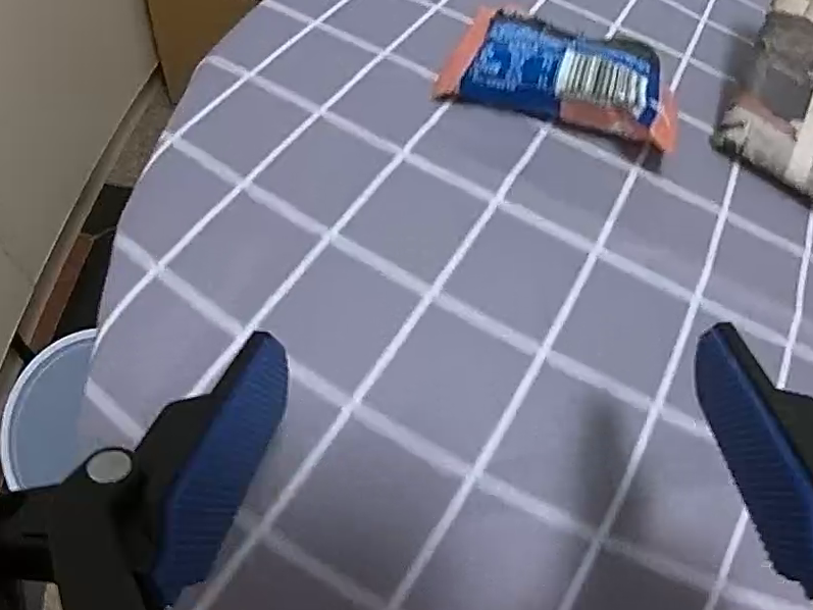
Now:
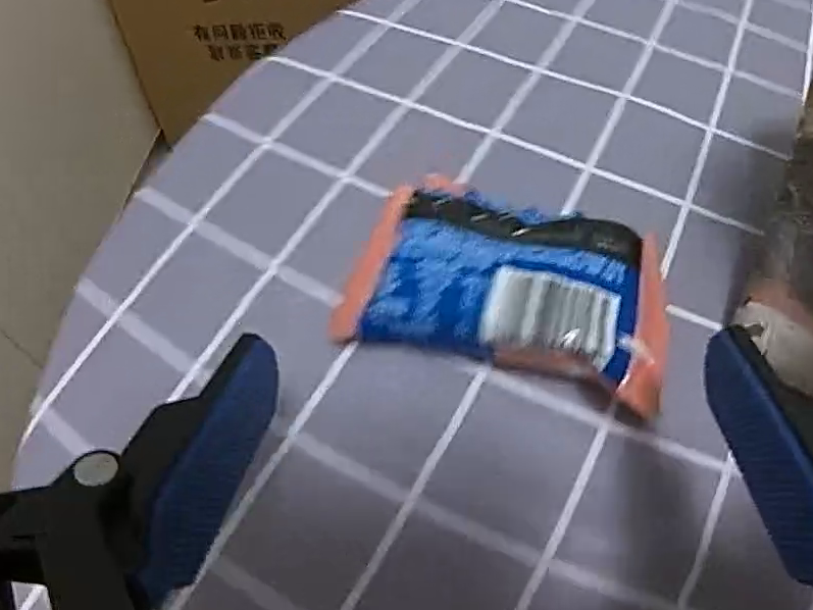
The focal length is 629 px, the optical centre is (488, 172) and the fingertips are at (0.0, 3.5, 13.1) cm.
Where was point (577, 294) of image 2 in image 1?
[620, 70]
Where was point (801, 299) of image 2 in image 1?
[771, 108]
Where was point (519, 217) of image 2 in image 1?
[573, 34]
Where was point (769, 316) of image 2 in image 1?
[748, 117]
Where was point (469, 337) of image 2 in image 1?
[547, 88]
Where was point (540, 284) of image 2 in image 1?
[594, 61]
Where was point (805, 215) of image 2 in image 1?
[773, 57]
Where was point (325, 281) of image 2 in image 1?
[425, 65]
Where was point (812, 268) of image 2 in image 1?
[778, 89]
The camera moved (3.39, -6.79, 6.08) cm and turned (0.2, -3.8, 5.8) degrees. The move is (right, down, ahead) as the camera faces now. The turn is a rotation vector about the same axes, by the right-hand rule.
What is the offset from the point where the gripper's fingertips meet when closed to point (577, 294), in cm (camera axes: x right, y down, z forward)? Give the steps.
Same point in image 1: (620, 70)
Lens distortion: small
Corrected for the turn = (620, 70) rotated by (-0.2, 3.8, -5.8) degrees = (653, 56)
Parallax in y = 56 - 294 = -238 px
Pixels from centre = 56 - 172 = -116 px
Depth = (focal length * move down - pixels from centre * move ahead) / parallax = (629 * (-6.79) - (-116) * 6.08) / (-238) = (-4270.91 - (-705.28)) / (-238) = -3565.63 / (-238) = 15.0 cm
Right of the camera = (x - centre x) * depth / focal length = (577 - 488) * 15.0 / 629 = 2.1 cm
Down from the camera = (y - centre y) * depth / focal length = (294 - 172) * 15.0 / 629 = 2.9 cm
From the fingertips = (right, down, depth) - fingertips = (2.1, 2.9, 15.0) - (0.0, 3.5, 13.1) = (2.1, -0.6, 1.9) cm
Between the fingers? no
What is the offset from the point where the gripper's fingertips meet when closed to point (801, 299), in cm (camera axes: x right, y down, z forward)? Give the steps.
Same point in image 1: (771, 108)
Lens distortion: too large to triangulate
Estimated depth: about 14.9 cm
Right of the camera: about 8.2 cm
Down from the camera: about 3.4 cm
From the fingertips = (right, down, depth) - fingertips = (8.2, 3.4, 14.9) - (0.0, 3.5, 13.1) = (8.2, -0.1, 1.8) cm
Between the fingers? no
